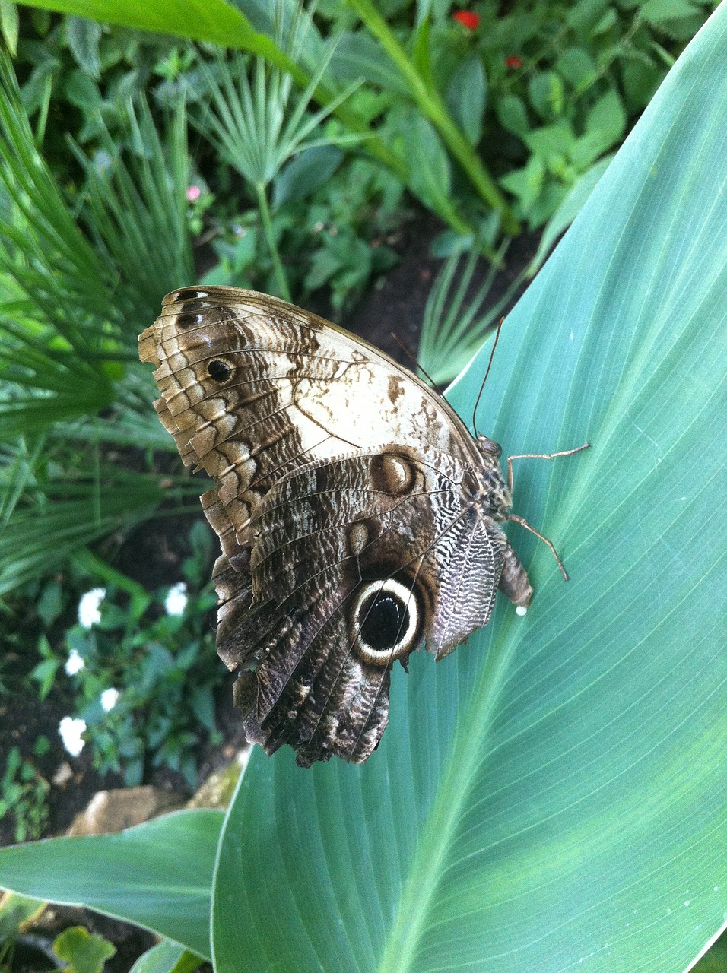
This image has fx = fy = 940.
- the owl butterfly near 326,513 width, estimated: 10.5 cm.
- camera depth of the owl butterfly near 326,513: 21.5 cm.
